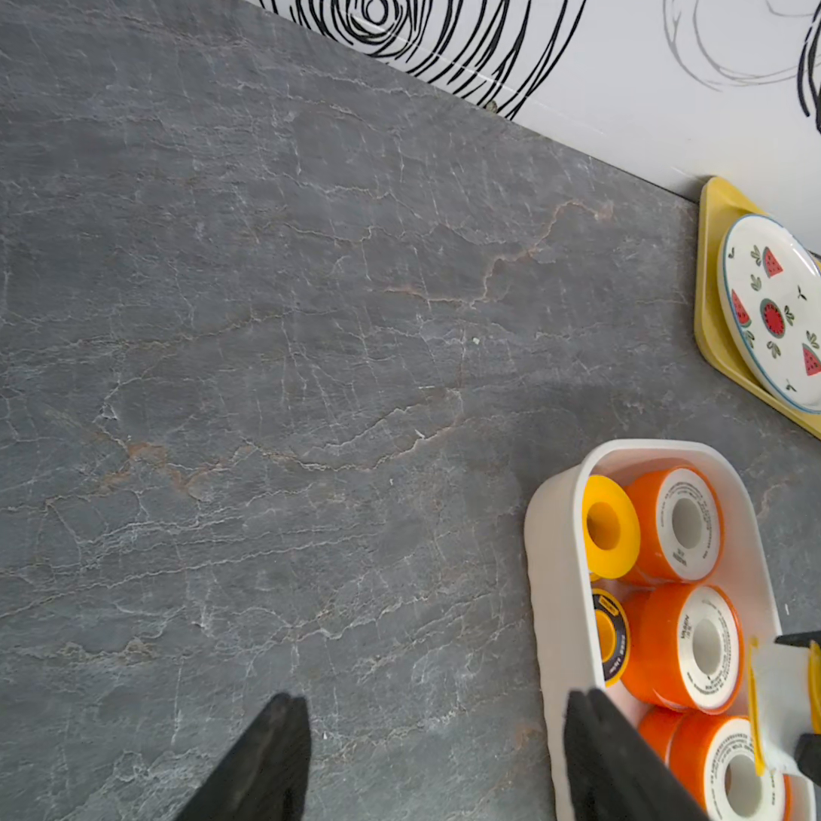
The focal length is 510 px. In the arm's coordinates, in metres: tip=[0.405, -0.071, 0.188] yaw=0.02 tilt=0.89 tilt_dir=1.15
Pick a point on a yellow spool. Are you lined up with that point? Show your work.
Yellow spool: at (608, 513)
Where the gripper would land, going straight down: (263, 644)
Error right in the picture ~ 0.194 m
Error up in the picture ~ 0.067 m
Picture right, in the arm's axes = (cos(yaw), sin(yaw)) = (cos(0.02), sin(0.02)) = (1.000, 0.020)
Picture up, in the arm's axes = (-sin(yaw), cos(yaw)) = (-0.020, 1.000)
Move = error right * picture right + error up * picture up = 0.194 * (1.000, 0.020) + 0.067 * (-0.020, 1.000) = (0.193, 0.071) m
Target = tip + move = (0.405, -0.071) + (0.193, 0.071) = (0.598, 0.000) m
Distance to move = sqrt(0.193**2 + 0.071**2) = 0.206 m
Lined up (within 0.02 m)? 0.206 >= 0.02, so no
